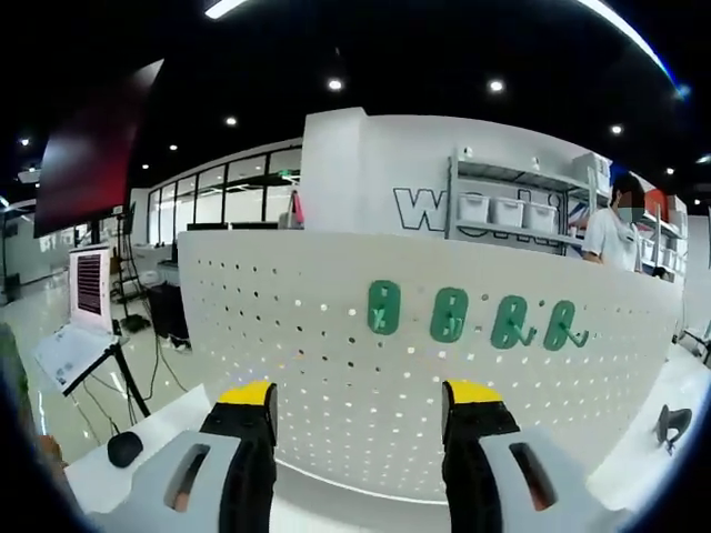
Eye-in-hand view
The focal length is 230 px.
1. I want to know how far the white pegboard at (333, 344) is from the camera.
Approx. 8.0 inches.
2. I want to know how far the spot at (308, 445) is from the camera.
Approx. 9.9 inches.
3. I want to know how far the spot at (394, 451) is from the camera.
Approx. 8.3 inches.
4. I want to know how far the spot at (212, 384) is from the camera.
Approx. 11.6 inches.
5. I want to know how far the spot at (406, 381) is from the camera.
Approx. 7.5 inches.
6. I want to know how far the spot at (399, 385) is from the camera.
Approx. 7.6 inches.
